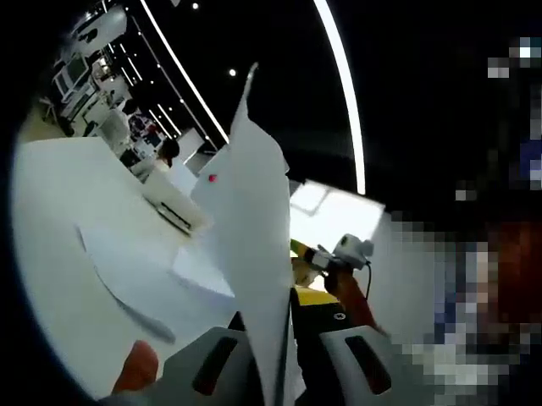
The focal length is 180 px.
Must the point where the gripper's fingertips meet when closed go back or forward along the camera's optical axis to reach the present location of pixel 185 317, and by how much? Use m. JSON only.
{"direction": "forward", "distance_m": 0.081}

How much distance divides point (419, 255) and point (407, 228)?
1.546 ft

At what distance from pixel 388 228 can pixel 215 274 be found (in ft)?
8.283

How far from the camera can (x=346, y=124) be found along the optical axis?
2.242 meters

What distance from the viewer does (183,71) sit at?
8.348 feet

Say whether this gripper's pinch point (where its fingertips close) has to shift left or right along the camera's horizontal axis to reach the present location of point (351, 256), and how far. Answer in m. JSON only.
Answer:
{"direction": "right", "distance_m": 0.139}

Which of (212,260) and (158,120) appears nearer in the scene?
(212,260)

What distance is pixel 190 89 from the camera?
10.922 ft

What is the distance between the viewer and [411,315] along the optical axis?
142.0cm

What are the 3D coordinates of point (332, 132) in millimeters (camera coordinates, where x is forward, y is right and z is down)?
(2492, 693, -1088)

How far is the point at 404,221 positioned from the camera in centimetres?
231.6

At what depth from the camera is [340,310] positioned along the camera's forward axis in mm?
73

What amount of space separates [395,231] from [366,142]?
4.475ft

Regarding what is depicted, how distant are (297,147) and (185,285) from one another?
3.158m

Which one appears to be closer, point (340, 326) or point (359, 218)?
point (340, 326)

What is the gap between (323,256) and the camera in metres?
0.345

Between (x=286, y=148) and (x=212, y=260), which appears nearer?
(x=212, y=260)

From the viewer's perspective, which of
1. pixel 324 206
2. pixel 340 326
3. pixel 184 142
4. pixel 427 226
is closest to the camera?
pixel 340 326

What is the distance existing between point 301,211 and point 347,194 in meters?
0.894

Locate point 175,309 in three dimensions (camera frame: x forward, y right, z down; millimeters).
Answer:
(203, -173, 166)

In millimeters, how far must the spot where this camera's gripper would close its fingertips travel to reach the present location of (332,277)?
288

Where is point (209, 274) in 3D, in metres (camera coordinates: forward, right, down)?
(0.519, -0.254, 0.232)

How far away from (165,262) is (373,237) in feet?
8.554

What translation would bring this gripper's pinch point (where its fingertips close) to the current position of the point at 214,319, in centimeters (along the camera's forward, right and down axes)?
(14.6, -13.5, 17.1)

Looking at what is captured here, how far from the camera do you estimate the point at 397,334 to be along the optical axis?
4.429 feet

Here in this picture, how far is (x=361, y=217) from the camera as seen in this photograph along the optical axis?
2.685 m

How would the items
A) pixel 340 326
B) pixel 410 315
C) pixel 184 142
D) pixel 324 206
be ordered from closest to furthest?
1. pixel 340 326
2. pixel 410 315
3. pixel 324 206
4. pixel 184 142
